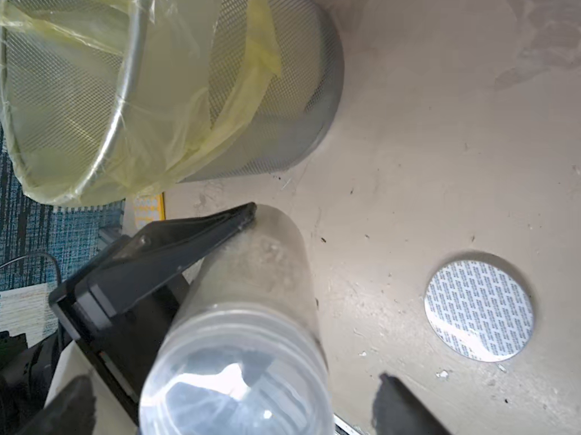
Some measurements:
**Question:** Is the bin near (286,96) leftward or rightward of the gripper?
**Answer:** The bin near (286,96) lies to the gripper's right.

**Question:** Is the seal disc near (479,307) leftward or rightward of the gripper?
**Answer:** The seal disc near (479,307) lies to the gripper's right.

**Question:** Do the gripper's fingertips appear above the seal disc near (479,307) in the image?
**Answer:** No.

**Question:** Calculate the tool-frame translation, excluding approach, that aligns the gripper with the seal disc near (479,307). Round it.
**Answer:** The alignment correction needed for the seal disc near (479,307) in the end effector's frame is 22 cm to the right and 16 cm down.

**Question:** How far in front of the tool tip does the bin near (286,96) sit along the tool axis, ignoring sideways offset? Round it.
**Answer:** The forward offset of the bin near (286,96) from the gripper's fingertips along the approach axis is 29 cm.

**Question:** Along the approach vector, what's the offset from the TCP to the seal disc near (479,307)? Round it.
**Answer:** Depth-wise, along the approach, the seal disc near (479,307) lies in front of the fingers by 20 cm.

